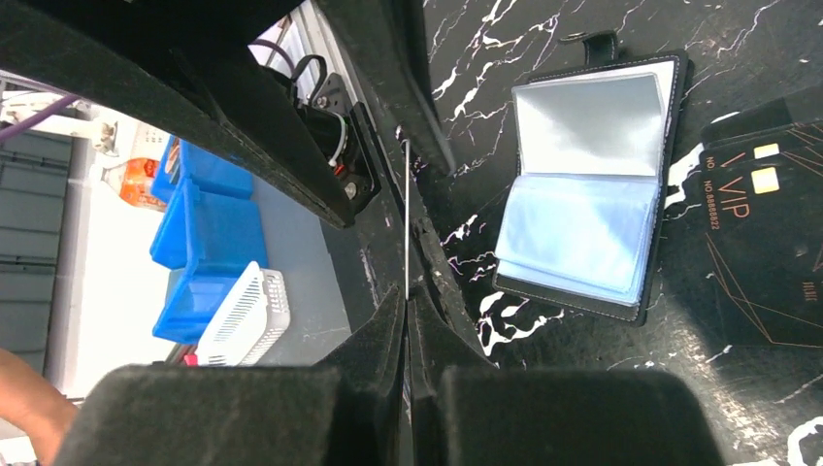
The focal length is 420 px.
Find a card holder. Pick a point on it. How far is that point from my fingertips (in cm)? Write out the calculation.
Where the fingertips would meet: at (406, 291), depth ≈ 14.9 cm
Card holder: at (595, 111), depth ≈ 25.0 cm
Ahead = object depth - fingertip depth = 25.0 - 14.9 = 10.1 cm
Right of the fingertips ≈ 11.1 cm
Down from the fingertips ≈ -9.4 cm
Total distance = sqrt(ahead^2 + right^2 + down^2) = sqrt(10.1^2 + 11.1^2 + (-9.4)^2) = 17.7 cm
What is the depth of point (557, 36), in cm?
30.2
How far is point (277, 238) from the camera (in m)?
0.612
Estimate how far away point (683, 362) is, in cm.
22.1
